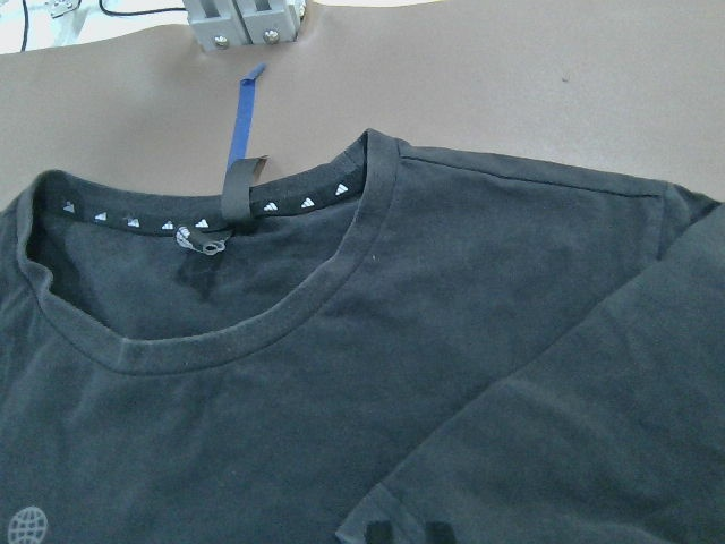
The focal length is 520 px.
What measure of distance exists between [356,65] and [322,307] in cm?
16.3

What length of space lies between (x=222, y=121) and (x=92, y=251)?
106 millimetres

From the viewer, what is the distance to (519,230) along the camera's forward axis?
24.9 centimetres

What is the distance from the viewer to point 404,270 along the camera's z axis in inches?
9.76

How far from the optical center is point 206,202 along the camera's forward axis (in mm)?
285

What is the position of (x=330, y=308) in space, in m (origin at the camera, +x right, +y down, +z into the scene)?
(-0.016, 0.018, 0.242)

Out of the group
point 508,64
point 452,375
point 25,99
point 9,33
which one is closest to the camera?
point 452,375

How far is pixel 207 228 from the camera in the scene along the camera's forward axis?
0.278 meters

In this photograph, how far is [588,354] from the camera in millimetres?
216

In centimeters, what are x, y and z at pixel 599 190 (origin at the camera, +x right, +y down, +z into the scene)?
(11.3, -3.8, 25.0)

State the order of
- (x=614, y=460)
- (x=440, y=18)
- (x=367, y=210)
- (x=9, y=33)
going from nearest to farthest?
(x=614, y=460) → (x=367, y=210) → (x=440, y=18) → (x=9, y=33)

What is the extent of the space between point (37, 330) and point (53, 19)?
0.476m

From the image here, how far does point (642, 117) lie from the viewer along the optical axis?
0.896ft

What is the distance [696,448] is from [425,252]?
5.22 inches

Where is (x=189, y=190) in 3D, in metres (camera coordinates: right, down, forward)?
(-0.099, -0.045, 0.297)

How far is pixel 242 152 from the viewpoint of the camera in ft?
0.994

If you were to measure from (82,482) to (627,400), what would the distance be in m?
0.226

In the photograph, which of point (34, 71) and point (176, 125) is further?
point (34, 71)

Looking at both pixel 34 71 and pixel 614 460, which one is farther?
pixel 34 71

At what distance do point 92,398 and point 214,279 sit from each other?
0.077 m

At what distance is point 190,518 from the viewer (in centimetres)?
20.9

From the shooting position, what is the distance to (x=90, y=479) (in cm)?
22.1

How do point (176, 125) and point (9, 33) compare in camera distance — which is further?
point (9, 33)
